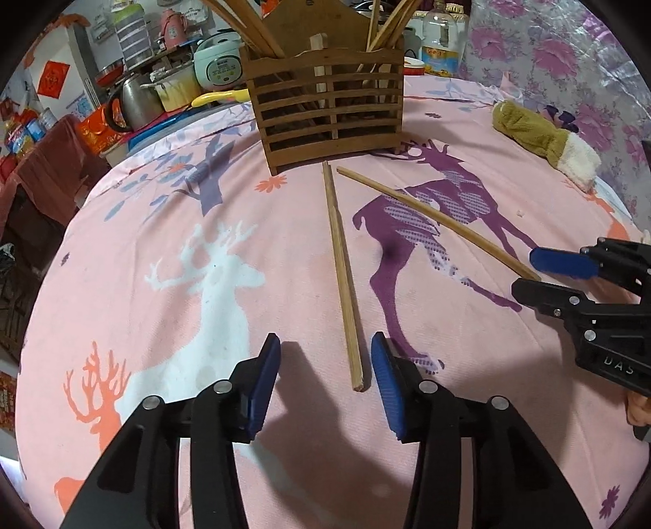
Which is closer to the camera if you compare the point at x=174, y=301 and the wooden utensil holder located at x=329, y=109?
The point at x=174, y=301.
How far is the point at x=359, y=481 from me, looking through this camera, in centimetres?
Around 8.5 centimetres.
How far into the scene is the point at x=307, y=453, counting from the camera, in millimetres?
Around 95 millimetres.
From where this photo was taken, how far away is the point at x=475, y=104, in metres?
Around 0.357 metres.
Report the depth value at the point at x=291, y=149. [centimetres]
Around 21.4 centimetres.
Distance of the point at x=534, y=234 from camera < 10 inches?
Yes.
